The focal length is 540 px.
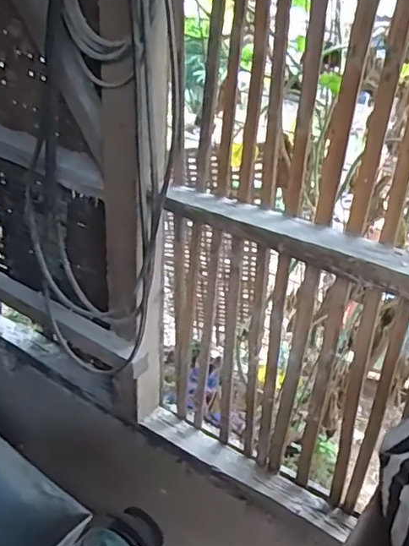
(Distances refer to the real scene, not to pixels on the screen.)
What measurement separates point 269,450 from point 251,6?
933 millimetres

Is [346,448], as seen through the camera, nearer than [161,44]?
No

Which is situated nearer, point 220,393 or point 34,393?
point 220,393

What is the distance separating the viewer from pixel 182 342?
1.313 meters

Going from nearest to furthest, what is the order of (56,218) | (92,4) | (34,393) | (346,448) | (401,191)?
(401,191) < (92,4) < (346,448) < (56,218) < (34,393)

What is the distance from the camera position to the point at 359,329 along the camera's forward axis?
989 mm

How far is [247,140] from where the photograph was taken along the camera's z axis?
0.990 meters

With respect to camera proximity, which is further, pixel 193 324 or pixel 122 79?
pixel 193 324

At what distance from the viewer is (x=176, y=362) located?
1350mm

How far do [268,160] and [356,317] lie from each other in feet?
1.102

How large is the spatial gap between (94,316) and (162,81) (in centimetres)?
53.3

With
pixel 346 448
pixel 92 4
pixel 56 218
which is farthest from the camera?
pixel 56 218

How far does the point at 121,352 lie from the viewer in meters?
1.289

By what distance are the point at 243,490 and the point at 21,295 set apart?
774 millimetres

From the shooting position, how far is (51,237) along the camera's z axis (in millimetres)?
1241

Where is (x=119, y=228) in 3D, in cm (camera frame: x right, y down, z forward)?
(-17.3, -9.1, 114.5)

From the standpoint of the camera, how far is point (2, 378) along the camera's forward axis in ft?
5.433

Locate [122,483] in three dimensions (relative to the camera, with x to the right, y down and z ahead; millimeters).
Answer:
(-221, 575, 1476)

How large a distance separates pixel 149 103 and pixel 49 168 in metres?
0.296

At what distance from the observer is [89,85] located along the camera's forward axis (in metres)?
1.075

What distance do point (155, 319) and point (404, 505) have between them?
0.762 metres

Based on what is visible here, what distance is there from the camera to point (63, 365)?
1548mm

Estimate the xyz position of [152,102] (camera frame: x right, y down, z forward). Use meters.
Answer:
(-0.085, -0.286, 0.930)
